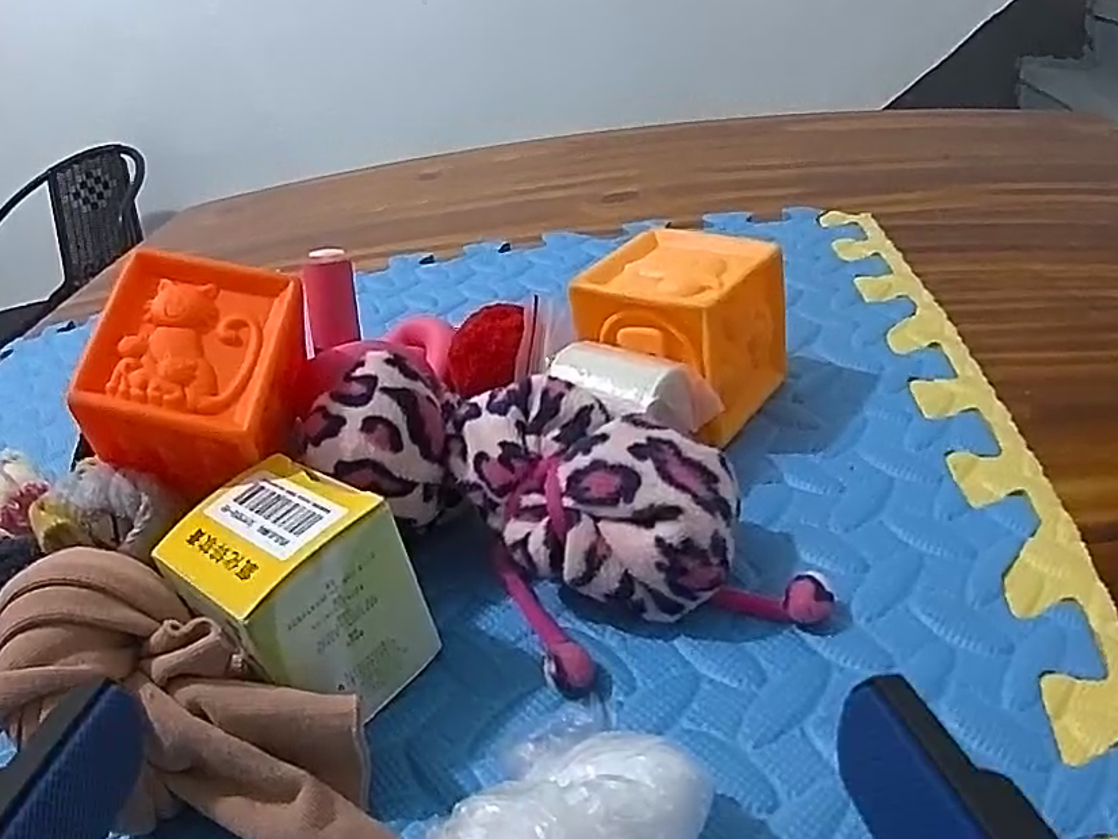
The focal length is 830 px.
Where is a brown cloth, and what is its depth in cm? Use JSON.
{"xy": [179, 684], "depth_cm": 16.6}
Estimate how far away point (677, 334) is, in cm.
24.8
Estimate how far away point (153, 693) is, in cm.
16.4
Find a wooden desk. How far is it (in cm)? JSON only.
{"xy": [1018, 196], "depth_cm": 45.6}
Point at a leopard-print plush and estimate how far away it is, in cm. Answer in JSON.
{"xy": [585, 494], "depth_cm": 19.9}
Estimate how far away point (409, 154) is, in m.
2.012
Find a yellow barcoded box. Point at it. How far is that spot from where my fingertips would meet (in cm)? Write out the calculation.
Where the fingertips would meet: at (491, 669), depth ≈ 12.9 cm
Yellow barcoded box: at (301, 589), depth ≈ 17.3 cm
Ahead = object depth − fingertip depth = 17.3 − 12.9 = 4.4 cm
Right of the fingertips ≈ -4.0 cm
Down from the fingertips ≈ -0.5 cm
Distance = √(ahead² + right² + down²) = √(4.4² + (-4.0)² + (-0.5)²) = 6.0 cm
